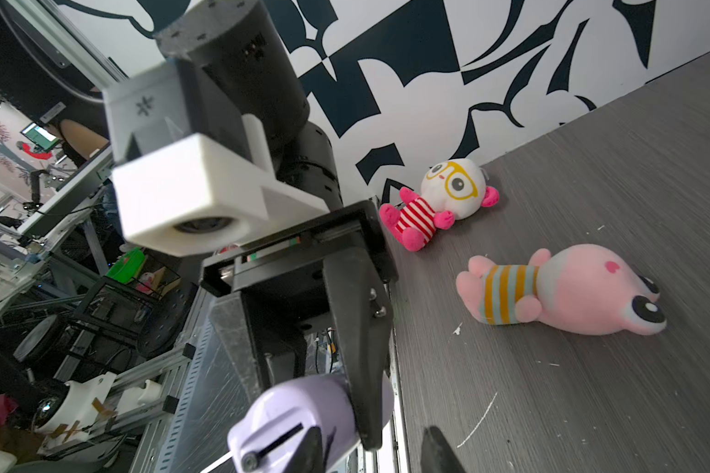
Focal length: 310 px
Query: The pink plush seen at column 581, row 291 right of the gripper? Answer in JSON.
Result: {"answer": true}
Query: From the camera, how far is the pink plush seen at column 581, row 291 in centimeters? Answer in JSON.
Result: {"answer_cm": 32.3}
